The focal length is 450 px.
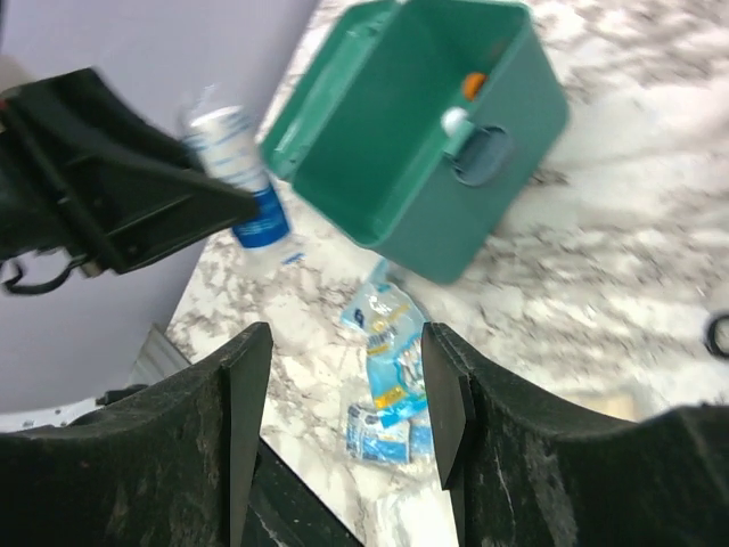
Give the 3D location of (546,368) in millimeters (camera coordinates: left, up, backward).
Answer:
(-144, -74, -357)

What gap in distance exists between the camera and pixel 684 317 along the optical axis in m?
0.310

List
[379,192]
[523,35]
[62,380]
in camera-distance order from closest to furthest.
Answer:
1. [523,35]
2. [379,192]
3. [62,380]

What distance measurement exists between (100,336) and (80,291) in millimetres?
89

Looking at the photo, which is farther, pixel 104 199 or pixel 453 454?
pixel 104 199

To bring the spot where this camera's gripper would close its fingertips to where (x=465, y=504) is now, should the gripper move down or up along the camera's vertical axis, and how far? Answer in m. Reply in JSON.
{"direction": "down", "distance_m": 0.029}

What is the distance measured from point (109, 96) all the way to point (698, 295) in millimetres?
398

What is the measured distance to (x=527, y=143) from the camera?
14.99 inches

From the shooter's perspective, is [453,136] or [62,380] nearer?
[453,136]

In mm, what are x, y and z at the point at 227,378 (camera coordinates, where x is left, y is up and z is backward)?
(31, -23, -98)

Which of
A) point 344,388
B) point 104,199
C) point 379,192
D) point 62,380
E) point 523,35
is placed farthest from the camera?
point 62,380

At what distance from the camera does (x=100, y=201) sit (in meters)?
0.231

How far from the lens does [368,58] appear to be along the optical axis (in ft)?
1.392

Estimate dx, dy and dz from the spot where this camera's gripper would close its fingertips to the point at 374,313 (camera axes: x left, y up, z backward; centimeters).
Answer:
(-1.4, -2.0, -29.9)

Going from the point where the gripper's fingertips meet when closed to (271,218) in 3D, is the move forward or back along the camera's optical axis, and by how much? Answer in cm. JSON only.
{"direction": "forward", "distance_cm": 11.0}

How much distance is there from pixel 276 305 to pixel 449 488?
508 mm

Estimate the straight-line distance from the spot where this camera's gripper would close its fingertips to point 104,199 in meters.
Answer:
0.164

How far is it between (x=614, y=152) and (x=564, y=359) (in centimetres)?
18.0

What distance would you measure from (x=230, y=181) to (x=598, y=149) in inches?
12.34

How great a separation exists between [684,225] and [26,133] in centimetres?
41.1

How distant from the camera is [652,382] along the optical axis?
310mm

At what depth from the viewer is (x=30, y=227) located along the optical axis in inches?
9.33

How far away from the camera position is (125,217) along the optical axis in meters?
0.238

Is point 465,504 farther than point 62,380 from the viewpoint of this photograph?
No

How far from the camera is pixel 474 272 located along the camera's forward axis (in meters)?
0.424

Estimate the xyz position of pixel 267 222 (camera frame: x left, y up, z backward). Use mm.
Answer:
(57, 30, -259)

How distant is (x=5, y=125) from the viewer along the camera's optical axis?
8.12 inches
